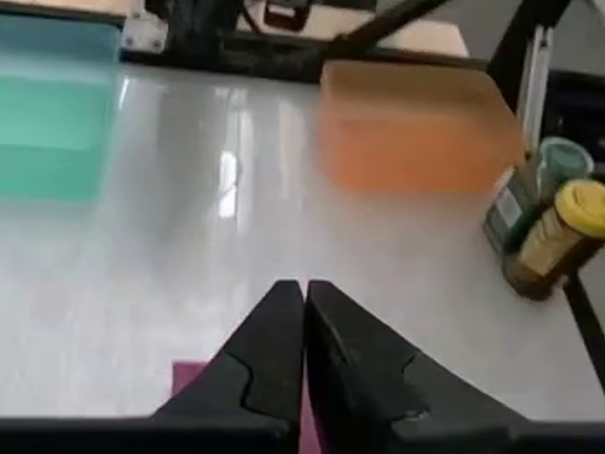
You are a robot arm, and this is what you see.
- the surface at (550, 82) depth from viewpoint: 0.715 meters.
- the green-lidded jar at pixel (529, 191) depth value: 0.491 meters.
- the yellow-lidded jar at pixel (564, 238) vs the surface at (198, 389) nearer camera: The surface at (198, 389).
